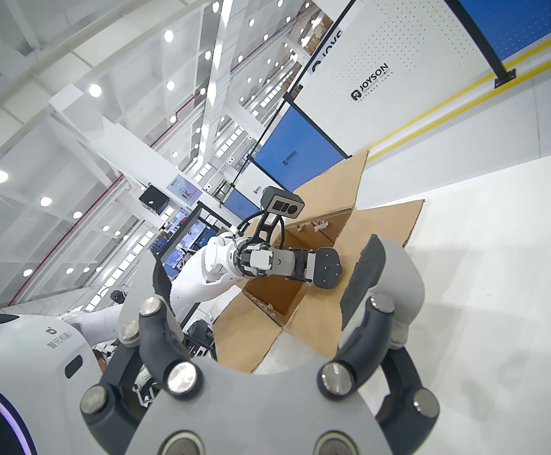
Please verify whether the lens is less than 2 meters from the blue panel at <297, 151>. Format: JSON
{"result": false}
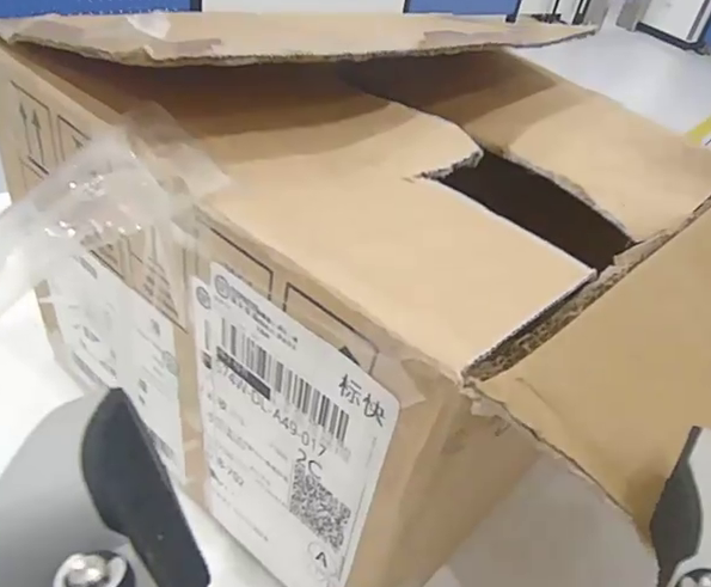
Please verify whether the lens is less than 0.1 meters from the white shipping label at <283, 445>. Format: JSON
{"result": false}
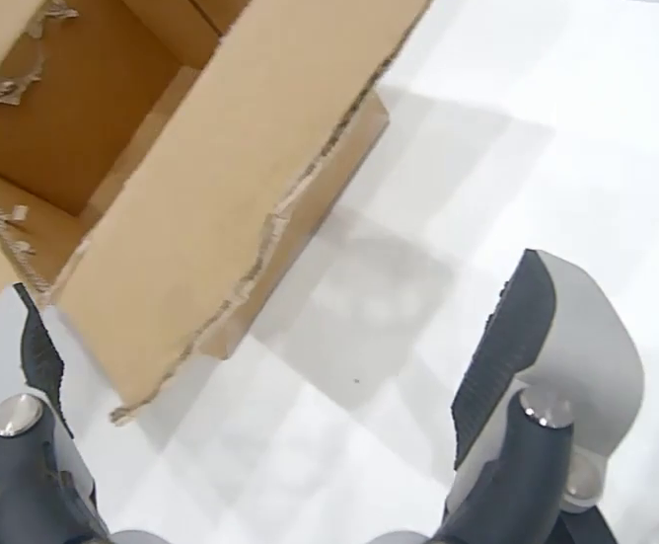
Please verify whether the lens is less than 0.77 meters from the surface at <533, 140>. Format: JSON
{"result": true}
